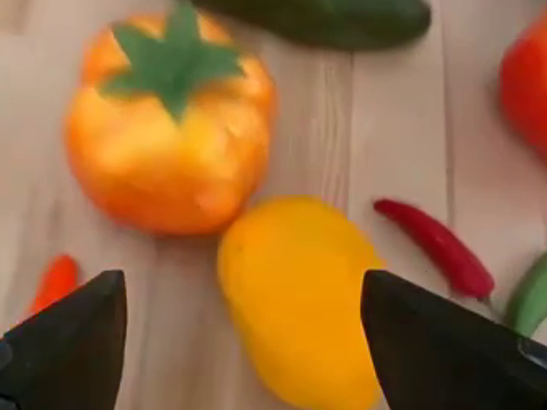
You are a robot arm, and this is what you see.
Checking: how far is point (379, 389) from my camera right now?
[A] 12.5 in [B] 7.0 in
[B] 7.0 in
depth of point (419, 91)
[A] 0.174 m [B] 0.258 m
[B] 0.258 m
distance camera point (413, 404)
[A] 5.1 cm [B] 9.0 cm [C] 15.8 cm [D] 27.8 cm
[B] 9.0 cm
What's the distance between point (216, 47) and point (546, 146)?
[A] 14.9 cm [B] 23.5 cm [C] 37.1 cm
[A] 14.9 cm
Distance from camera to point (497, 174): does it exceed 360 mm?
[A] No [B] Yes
[A] No
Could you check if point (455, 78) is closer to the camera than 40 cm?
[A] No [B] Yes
[B] Yes
